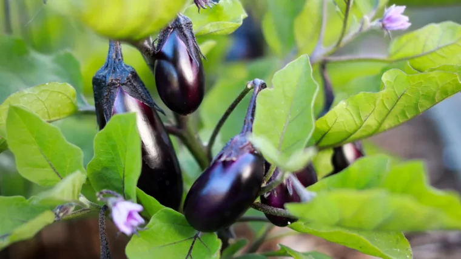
What is the distance between the camera and the ripening eggplant near x=150, y=125? [metres] Leave out the unit. Answer: 0.509
I'd like the distance from the camera to the drooping leaf near x=287, y=108. [metres] Leave out the unit. Answer: 0.473
Give me the depth of the point at x=457, y=59. [metres] Leave out the unit. Answer: 0.582
How much farther from the viewer is the point at x=154, y=58 than the point at x=429, y=197? [metres] Leave out the unit. Answer: 0.108
In this picture, how far from the camera is the point at x=251, y=184? [metres] Leave out the unit. Answer: 0.458
